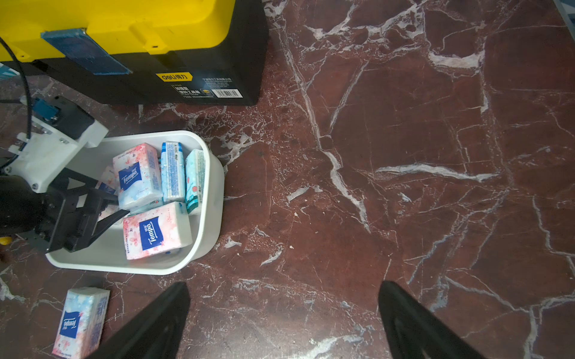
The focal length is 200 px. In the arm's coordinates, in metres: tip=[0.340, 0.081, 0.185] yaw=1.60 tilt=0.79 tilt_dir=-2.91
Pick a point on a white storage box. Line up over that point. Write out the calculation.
White storage box: at (102, 257)
Spot straight below the gripper: (310, 262)
Error right in the picture: about -0.276 m
Error up in the picture: about 0.002 m
Picture right, in the arm's axes = (cos(yaw), sin(yaw)) = (cos(1.60), sin(1.60)) = (-0.029, 1.000)
Picture up, in the arm's axes = (-sin(yaw), cos(yaw)) = (-1.000, -0.029)
Move = error right * picture right + error up * picture up = -0.276 * (-0.029, 1.000) + 0.002 * (-1.000, -0.029) = (0.006, -0.276) m
New position = tip + move = (0.340, 0.081) + (0.006, -0.276) = (0.346, -0.195) m
Length of the move = sqrt(0.006^2 + (-0.276)^2) = 0.276 m
Lined up already (within 0.02 m)? 0.276 >= 0.02, so no
